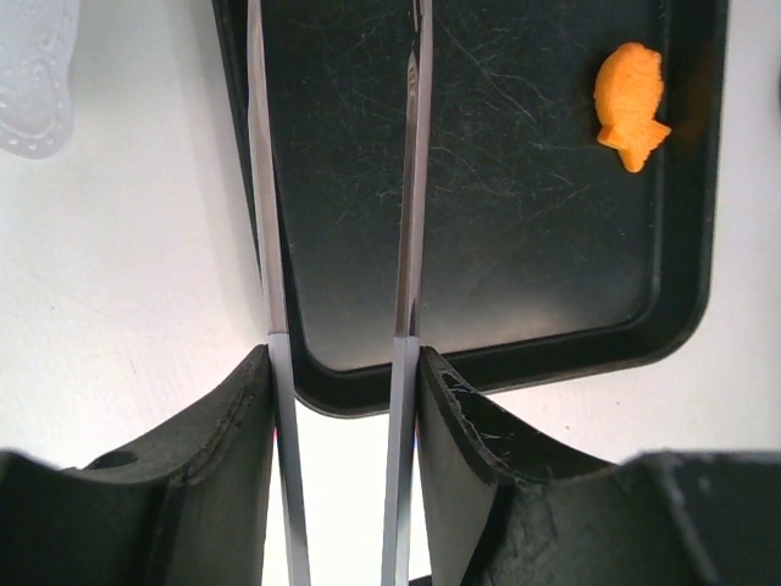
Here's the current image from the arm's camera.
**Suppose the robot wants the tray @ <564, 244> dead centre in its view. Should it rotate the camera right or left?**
right

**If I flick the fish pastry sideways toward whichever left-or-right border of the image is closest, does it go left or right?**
right

